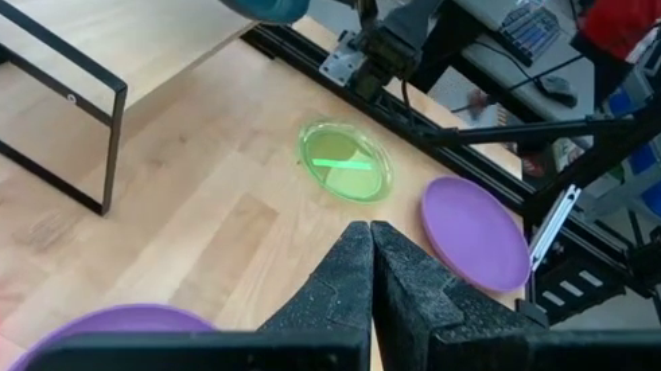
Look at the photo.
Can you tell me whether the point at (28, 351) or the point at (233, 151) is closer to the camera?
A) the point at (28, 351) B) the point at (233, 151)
A)
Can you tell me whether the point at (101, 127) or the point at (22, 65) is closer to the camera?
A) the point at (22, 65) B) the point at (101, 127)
A)
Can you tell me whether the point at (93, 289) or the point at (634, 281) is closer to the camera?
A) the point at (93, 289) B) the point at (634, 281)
A)
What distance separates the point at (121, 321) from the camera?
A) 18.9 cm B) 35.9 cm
B)
